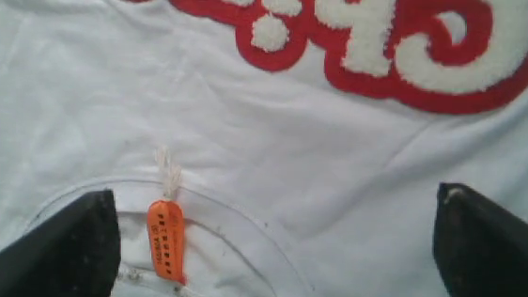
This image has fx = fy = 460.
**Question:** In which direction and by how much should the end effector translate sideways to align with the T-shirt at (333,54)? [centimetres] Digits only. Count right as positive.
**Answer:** +3.1

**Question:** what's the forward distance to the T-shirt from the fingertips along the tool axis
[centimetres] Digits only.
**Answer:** 13.1

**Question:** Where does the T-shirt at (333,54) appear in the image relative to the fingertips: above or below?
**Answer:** above

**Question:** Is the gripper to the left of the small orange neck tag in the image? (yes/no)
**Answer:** no

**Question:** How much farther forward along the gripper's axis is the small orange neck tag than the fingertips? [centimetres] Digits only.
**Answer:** 11.0

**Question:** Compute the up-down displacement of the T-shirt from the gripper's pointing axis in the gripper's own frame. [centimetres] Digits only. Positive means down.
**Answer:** -0.8

